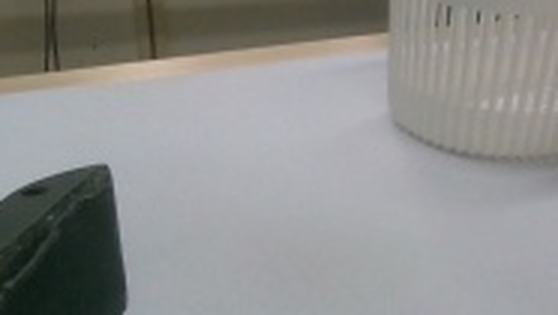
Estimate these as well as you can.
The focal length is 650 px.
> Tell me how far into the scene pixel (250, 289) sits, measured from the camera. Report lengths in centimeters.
25.3 centimeters
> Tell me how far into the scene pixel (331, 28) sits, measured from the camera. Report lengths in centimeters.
174.0 centimeters
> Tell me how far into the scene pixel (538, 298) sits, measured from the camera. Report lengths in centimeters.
24.2 centimeters
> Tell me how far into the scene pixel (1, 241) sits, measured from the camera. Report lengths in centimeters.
7.3 centimeters
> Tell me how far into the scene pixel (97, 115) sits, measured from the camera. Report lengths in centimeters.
39.3 centimeters
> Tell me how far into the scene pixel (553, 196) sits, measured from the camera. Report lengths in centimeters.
30.8 centimeters
